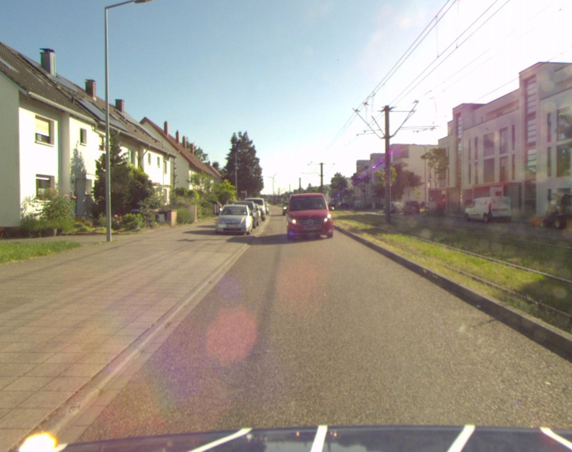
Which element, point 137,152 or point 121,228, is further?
point 137,152

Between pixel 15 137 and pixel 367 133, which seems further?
pixel 367 133

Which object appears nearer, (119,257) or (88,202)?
(119,257)

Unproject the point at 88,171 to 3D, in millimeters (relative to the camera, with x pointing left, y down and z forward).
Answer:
(10975, -3125, 25597)

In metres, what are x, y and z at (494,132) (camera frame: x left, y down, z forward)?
(-22.59, -9.99, 44.39)

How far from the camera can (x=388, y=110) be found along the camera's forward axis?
25463mm

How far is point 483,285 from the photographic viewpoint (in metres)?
7.56

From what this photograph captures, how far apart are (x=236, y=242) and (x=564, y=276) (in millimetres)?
12151

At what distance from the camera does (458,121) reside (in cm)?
5240

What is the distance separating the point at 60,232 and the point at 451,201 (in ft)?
130

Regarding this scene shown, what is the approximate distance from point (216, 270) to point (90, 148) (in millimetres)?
18617

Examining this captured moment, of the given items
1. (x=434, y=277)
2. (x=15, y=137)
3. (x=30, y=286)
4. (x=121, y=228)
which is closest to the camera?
(x=434, y=277)

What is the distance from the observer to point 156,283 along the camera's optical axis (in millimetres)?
9169

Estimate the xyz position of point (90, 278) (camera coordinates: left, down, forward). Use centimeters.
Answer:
(404, 107, 963)

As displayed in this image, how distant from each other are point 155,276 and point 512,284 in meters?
7.36

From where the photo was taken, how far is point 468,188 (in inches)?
1981

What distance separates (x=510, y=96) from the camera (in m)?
41.8

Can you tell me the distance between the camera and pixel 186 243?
55.7ft

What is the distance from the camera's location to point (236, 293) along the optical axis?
27.4 ft

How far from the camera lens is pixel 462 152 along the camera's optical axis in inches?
1982

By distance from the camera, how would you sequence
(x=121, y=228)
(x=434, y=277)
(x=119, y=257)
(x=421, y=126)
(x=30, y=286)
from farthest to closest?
(x=421, y=126)
(x=121, y=228)
(x=119, y=257)
(x=30, y=286)
(x=434, y=277)

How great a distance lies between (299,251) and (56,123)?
1587cm

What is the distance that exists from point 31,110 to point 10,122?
123 centimetres
